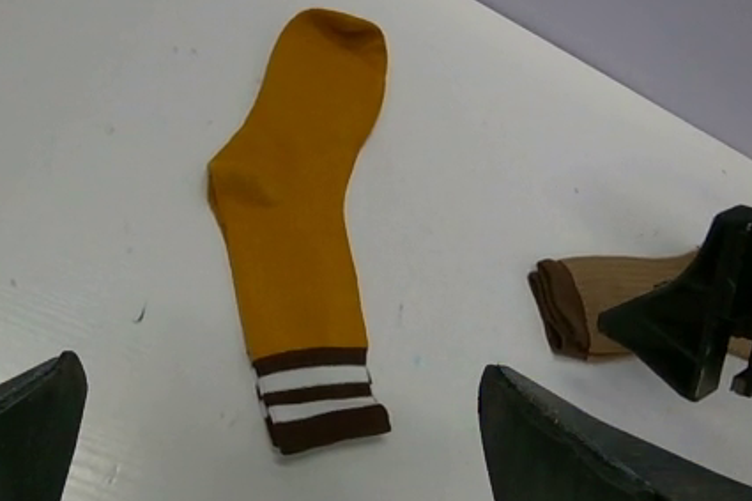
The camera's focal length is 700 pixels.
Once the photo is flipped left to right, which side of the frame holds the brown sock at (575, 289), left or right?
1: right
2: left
2

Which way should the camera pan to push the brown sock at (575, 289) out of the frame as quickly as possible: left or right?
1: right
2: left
2

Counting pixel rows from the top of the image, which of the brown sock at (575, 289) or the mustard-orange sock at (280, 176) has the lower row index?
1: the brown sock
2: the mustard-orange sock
2

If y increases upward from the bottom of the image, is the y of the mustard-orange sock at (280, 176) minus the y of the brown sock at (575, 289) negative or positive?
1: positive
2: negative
1

